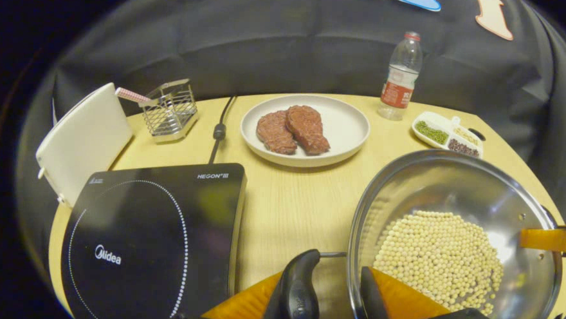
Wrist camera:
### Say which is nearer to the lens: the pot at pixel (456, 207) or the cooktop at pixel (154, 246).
the cooktop

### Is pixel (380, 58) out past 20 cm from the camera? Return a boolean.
true

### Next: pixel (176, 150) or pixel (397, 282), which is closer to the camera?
pixel (397, 282)

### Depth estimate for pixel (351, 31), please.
38.0 cm

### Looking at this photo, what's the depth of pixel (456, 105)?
46.2 cm

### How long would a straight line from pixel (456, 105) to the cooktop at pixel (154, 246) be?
78.6 cm

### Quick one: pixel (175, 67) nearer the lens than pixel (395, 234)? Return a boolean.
false

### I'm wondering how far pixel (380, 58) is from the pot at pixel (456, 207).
43.7 cm

